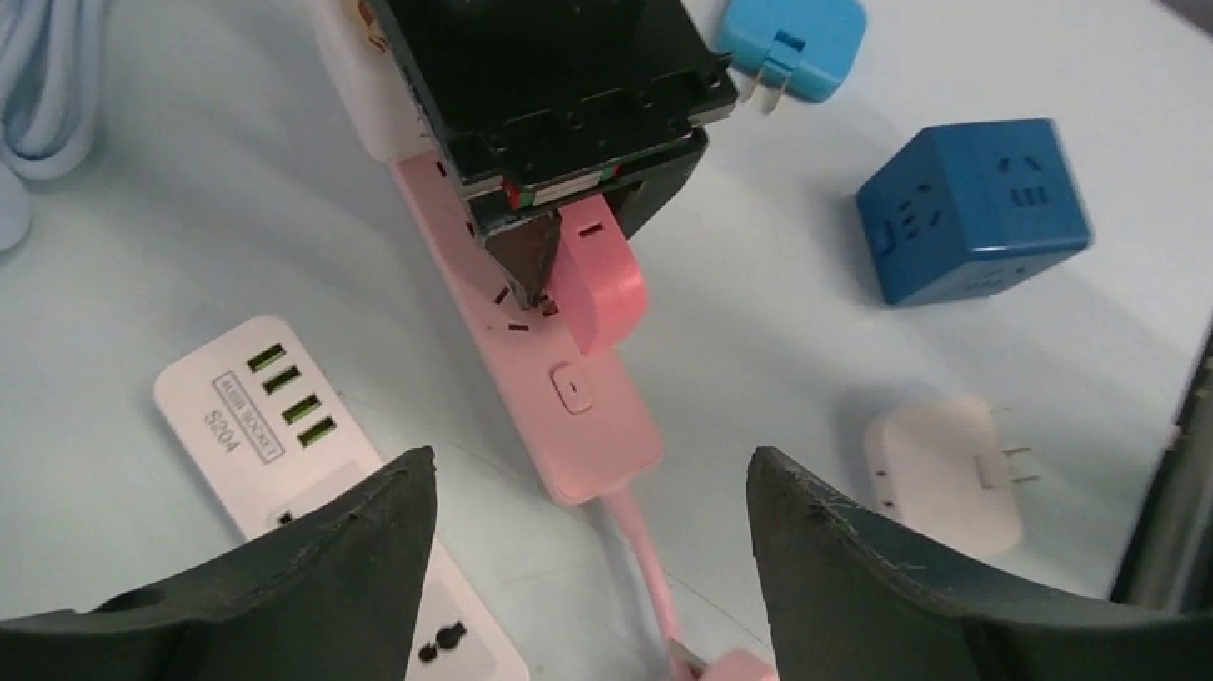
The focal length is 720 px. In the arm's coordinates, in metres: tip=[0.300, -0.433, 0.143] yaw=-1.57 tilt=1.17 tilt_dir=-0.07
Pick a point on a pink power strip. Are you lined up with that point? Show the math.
Pink power strip: at (570, 395)
Spot straight below the gripper: (536, 524)
Gap right in the picture ≈ 0.009 m
Gap up in the picture ≈ 0.043 m
Picture right, in the arm's axes = (cos(yaw), sin(yaw)) = (cos(-1.57), sin(-1.57)) = (0.001, -1.000)
Picture up, in the arm's axes = (-sin(yaw), cos(yaw)) = (1.000, 0.001)
Move = gap right × picture right + gap up × picture up = 0.009 × (0.001, -1.000) + 0.043 × (1.000, 0.001) = (0.043, -0.009) m
Target = tip + move = (0.300, -0.433) + (0.043, -0.009) = (0.343, -0.442) m
Length of the move = √(0.043² + (-0.009)²) = 0.044 m
Lined up (within 0.02 m)? 0.044 ≥ 0.02, so no
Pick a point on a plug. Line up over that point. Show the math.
Plug: at (797, 20)
Spot straight below the gripper: (536, 524)
Gap right in the picture ≈ 0.116 m
Gap up in the picture ≈ 0.234 m
Picture right, in the arm's axes = (cos(yaw), sin(yaw)) = (cos(-1.57), sin(-1.57)) = (0.001, -1.000)
Picture up, in the arm's axes = (-sin(yaw), cos(yaw)) = (1.000, 0.001)
Move = gap right × picture right + gap up × picture up = 0.116 × (0.001, -1.000) + 0.234 × (1.000, 0.001) = (0.234, -0.116) m
Target = tip + move = (0.300, -0.433) + (0.234, -0.116) = (0.534, -0.549) m
Length of the move = √(0.234² + (-0.116)²) = 0.261 m
Lined up before moving (within 0.02 m)? 0.261 ≥ 0.02, so no
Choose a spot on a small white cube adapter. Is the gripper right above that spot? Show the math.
Small white cube adapter: at (948, 475)
Spot straight below the gripper: (536, 524)
Gap right in the picture ≈ 0.168 m
Gap up in the picture ≈ 0.020 m
Picture right, in the arm's axes = (cos(yaw), sin(yaw)) = (cos(-1.57), sin(-1.57)) = (0.001, -1.000)
Picture up, in the arm's axes = (-sin(yaw), cos(yaw)) = (1.000, 0.001)
Move = gap right × picture right + gap up × picture up = 0.168 × (0.001, -1.000) + 0.020 × (1.000, 0.001) = (0.020, -0.168) m
Target = tip + move = (0.300, -0.433) + (0.020, -0.168) = (0.320, -0.601) m
Length of the move = √(0.020² + (-0.168)²) = 0.169 m
Lined up (within 0.02 m)? 0.169 ≥ 0.02, so no
